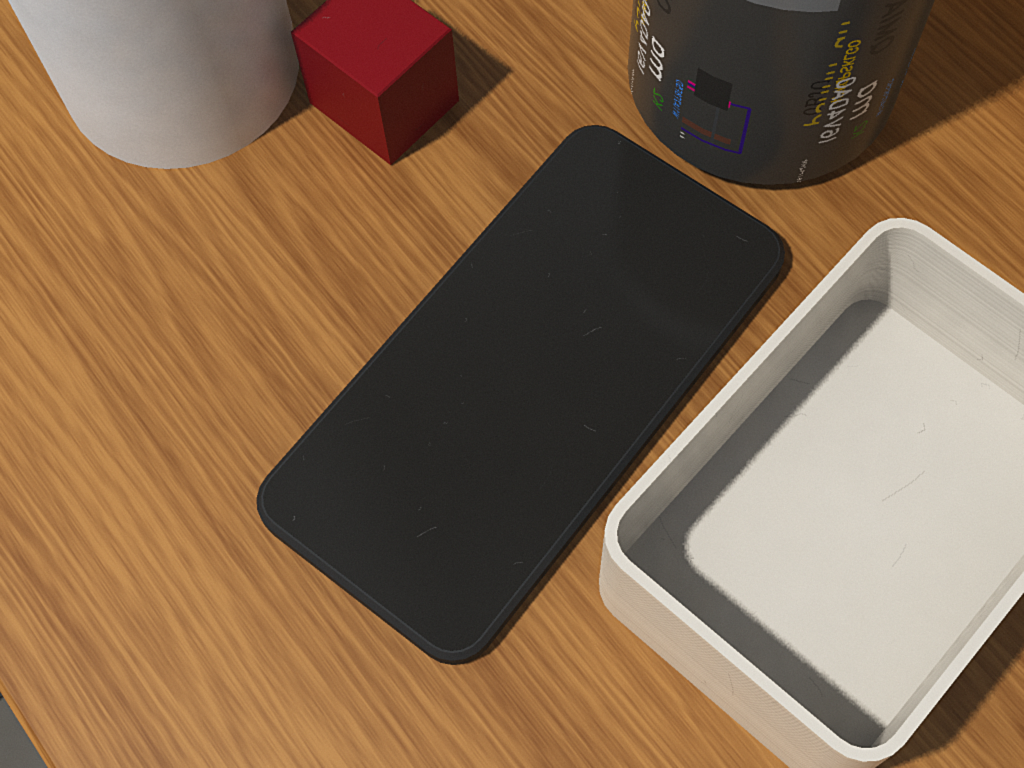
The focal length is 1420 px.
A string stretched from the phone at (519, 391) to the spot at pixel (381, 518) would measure 49 mm.
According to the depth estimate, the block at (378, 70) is 379 mm from the camera.
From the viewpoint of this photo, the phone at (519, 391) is 369 mm away.
